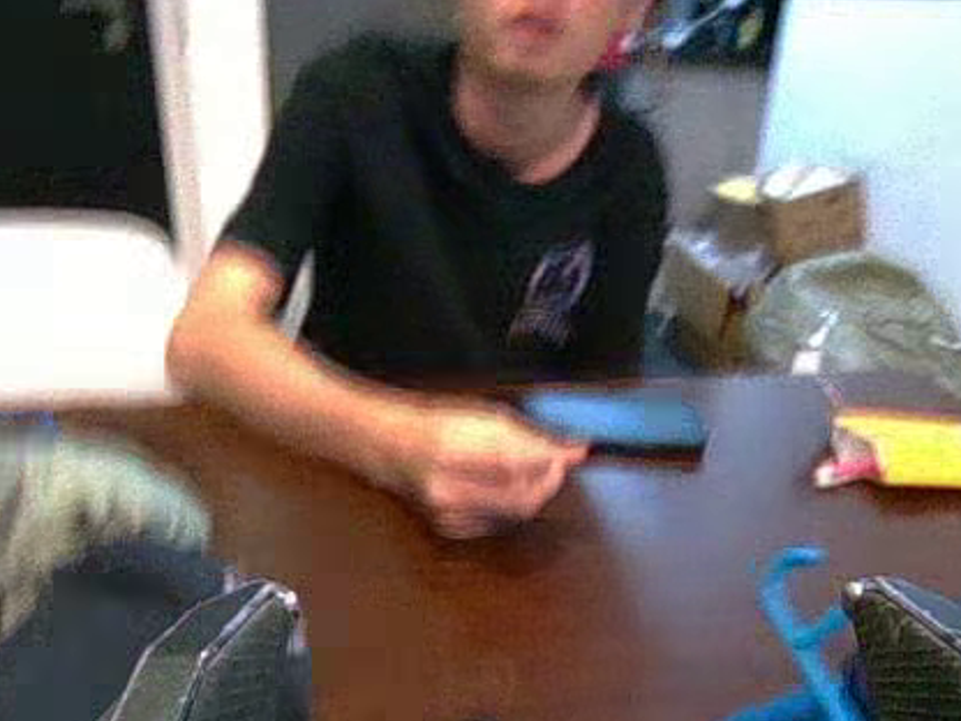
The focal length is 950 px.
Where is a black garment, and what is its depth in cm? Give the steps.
Location: (458, 269)
Endpoints: (256, 179), (657, 260)
Span in the image = sqrt((657 - 256)^2 + (260 - 179)^2) = 409 px
Physical span ≈ 37.2 cm
Depth = focal length * physical span / span in the image = 950 * 37.2 / 409 = 86.4 cm
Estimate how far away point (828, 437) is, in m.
0.77
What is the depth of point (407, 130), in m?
0.78
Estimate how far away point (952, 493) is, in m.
0.69
